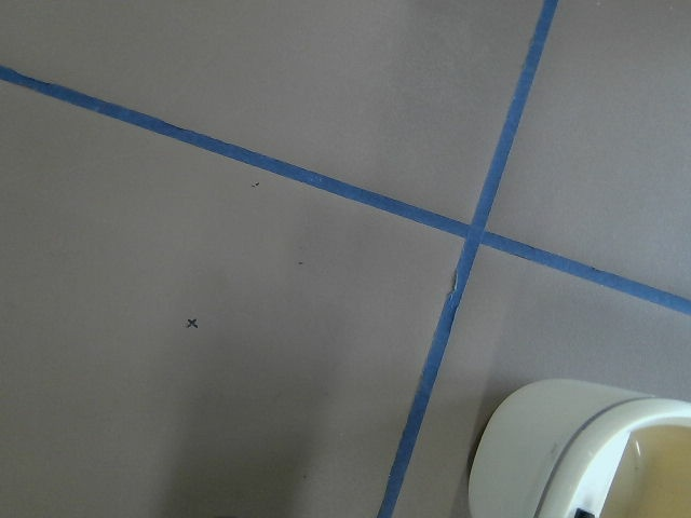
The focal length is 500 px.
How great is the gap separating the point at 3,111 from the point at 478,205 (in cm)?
35.1

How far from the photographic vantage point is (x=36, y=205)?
13.87 inches

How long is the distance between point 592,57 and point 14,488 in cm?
50.6

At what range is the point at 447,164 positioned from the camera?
0.36 metres

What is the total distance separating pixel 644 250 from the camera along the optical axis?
354mm

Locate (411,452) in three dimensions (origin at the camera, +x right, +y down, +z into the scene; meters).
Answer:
(0.044, 0.132, 0.337)

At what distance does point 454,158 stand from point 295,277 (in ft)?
0.47

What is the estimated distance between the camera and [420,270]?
0.35 m

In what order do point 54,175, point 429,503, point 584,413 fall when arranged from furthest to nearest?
point 54,175, point 429,503, point 584,413

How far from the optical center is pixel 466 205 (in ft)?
1.17

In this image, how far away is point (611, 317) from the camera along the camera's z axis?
34.9 centimetres

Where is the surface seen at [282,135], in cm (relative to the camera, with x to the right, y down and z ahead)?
(-4.7, -8.8, 36.0)

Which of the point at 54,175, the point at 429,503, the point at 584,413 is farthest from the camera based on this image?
the point at 54,175

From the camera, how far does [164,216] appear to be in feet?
1.15

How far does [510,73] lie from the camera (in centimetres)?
36.8

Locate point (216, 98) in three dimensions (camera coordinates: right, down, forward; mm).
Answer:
(-95, -116, 363)

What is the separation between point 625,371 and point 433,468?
149mm

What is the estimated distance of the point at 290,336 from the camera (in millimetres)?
344

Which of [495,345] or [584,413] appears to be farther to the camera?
[495,345]

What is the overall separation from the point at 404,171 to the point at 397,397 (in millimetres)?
159

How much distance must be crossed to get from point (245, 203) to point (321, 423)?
0.528 ft

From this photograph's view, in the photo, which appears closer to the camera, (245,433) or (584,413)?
(584,413)

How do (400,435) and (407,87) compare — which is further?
(407,87)
